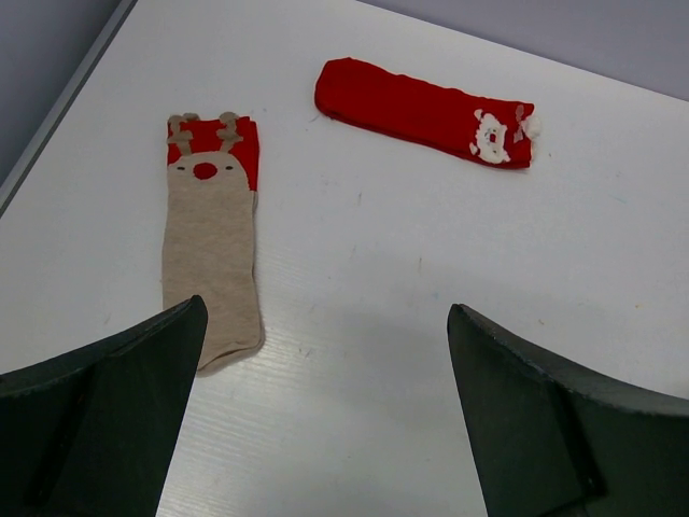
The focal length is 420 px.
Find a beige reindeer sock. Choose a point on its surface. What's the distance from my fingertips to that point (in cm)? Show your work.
Where the fingertips would meet: at (326, 311), depth ≈ 14.9 cm
Beige reindeer sock: at (210, 248), depth ≈ 36.5 cm
Ahead = object depth - fingertip depth = 36.5 - 14.9 = 21.6 cm
Right of the fingertips ≈ -10.9 cm
Down from the fingertips ≈ -2.9 cm
Distance = √(ahead² + right² + down²) = √(21.6² + (-10.9)² + (-2.9)²) = 24.4 cm
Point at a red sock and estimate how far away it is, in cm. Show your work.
Location: (425, 110)
Edges: (315, 86), (532, 140)
Size in the image = √((532 - 315)² + (140 - 86)²) = 224 px
Physical size ≈ 23.7 cm
Distance = focal length × physical size / size in the image = 420 × 23.7 / 224 = 44.4 cm
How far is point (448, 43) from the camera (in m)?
0.51
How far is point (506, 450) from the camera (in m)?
0.10
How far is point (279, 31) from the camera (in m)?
0.48
